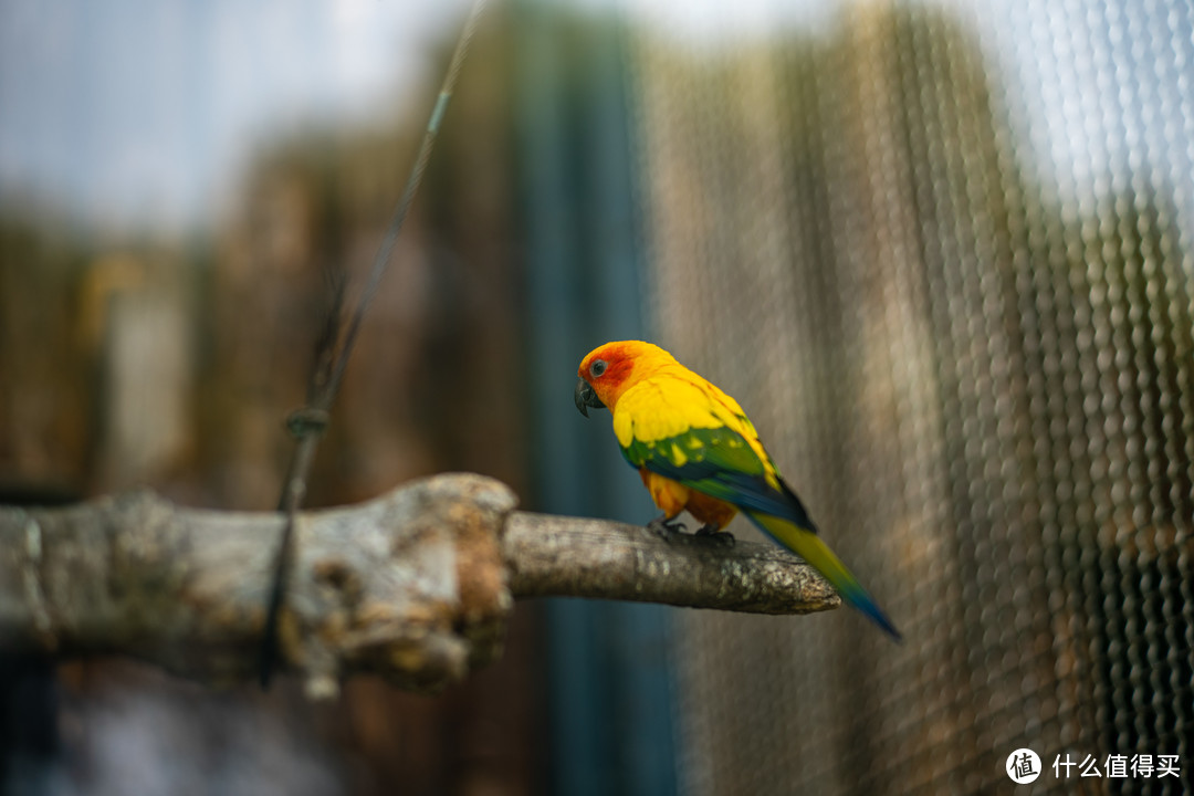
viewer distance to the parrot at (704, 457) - 25.5 inches
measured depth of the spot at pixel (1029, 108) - 33.0 inches
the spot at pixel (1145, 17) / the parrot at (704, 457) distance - 18.3 inches
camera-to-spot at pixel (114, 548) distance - 20.7 inches
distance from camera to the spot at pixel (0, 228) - 31.4 inches
